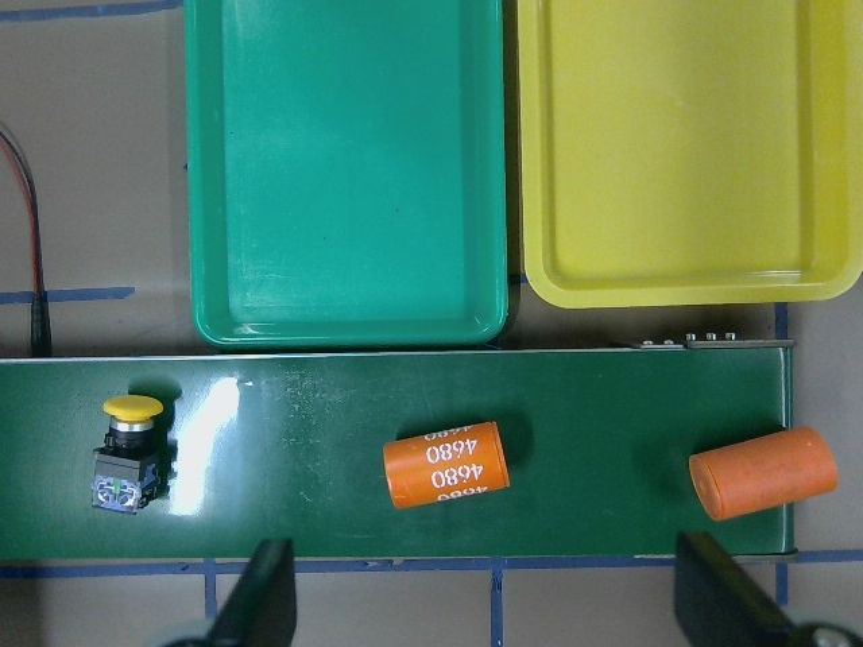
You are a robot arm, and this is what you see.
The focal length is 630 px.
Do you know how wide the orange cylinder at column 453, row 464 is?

approximately 1.8 in

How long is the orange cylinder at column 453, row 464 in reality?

approximately 3.3 in

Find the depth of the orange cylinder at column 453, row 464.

approximately 17.0 in

